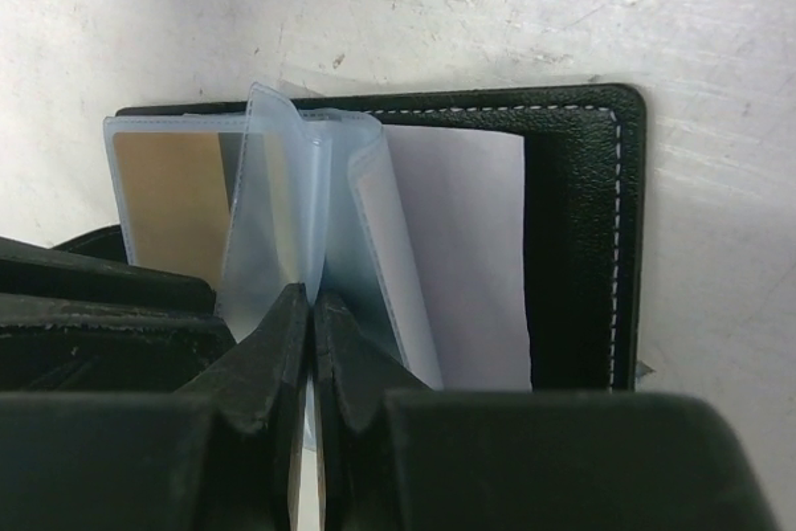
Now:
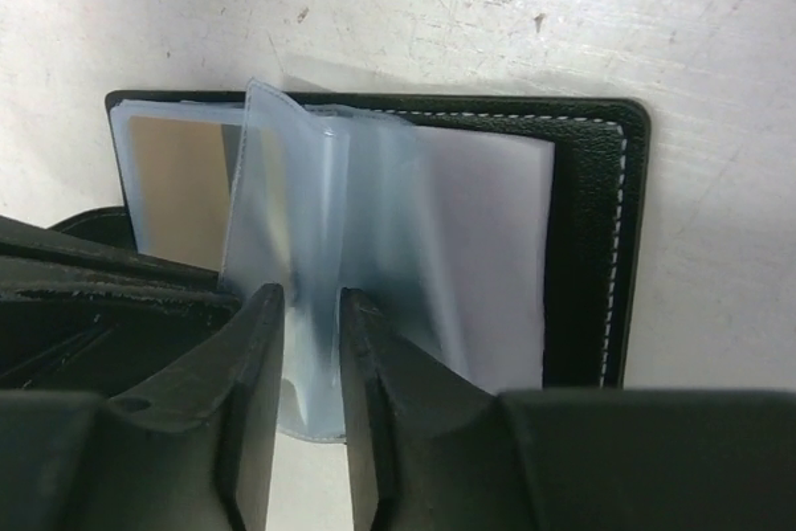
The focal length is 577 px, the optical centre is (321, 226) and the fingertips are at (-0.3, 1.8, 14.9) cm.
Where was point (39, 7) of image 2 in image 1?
[75, 37]
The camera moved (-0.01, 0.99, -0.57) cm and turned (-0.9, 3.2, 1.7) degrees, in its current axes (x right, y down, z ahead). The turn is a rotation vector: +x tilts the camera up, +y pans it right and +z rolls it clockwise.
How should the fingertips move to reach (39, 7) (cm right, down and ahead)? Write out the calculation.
Same point in image 1: (75, 37)
Lens distortion: small
With the camera's turn undone = (75, 37) rotated by (0.9, -3.2, -1.7) degrees = (29, 30)
Parallax in y = 30 − 7 = 23 px
Pixels from centre = 30 − 226 = -196 px
Depth = (focal length × move down − pixels from centre × move ahead) ÷ parallax = (577 × 0.99 − (-196) × (-0.57)) ÷ 23 = (571.23 − 111.72) ÷ 23 = 459.51 ÷ 23 = 20.0 cm
Right of the camera ≈ -9.9 cm
Down from the camera ≈ -7.7 cm
From the fingertips = (right, down, depth) − fingertips = (-9.9, -7.7, 20.0) − (-0.3, 1.8, 14.9) = (-9.6, -9.5, 5.1) cm
Would the fingertips close on that exact spot? no
